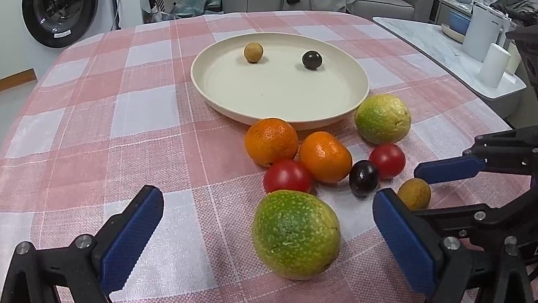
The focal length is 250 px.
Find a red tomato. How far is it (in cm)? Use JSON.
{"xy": [291, 175], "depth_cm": 15.8}
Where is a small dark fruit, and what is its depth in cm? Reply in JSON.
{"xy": [364, 175], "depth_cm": 16.5}
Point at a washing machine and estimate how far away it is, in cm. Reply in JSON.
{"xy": [64, 3], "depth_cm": 97.6}
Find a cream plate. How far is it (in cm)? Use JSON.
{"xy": [277, 86], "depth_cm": 28.1}
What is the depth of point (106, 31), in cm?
105.1
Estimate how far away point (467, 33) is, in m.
0.755
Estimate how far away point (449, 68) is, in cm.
60.2
